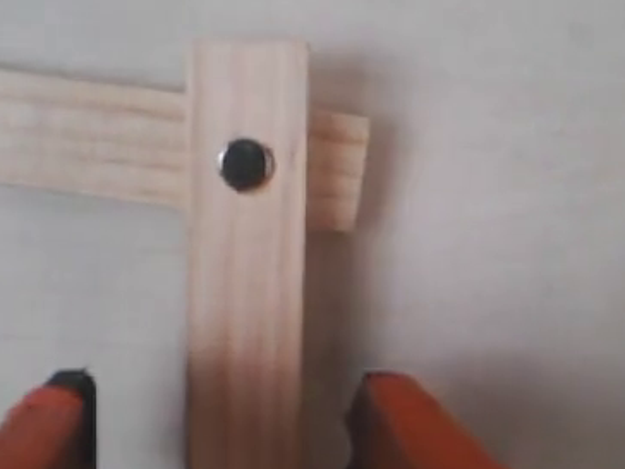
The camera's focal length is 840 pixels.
Measured from the camera, the surface at (203, 366) is 5 in away.
The surface at (364, 129) has a depth from the camera of 5 in.
The segment joining the surface at (364, 129) and the surface at (97, 339) has a length of 2 in.
From the viewpoint of this photo, the surface at (170, 354) is 5 in away.
The surface at (567, 284) has a depth from the camera of 5 in.
Looking through the camera, the surface at (366, 322) is about 5 in away.
From where the picture was taken, the surface at (363, 310) is about 5 in away.
In camera coordinates, the surface at (97, 339) has a depth of 5 in.
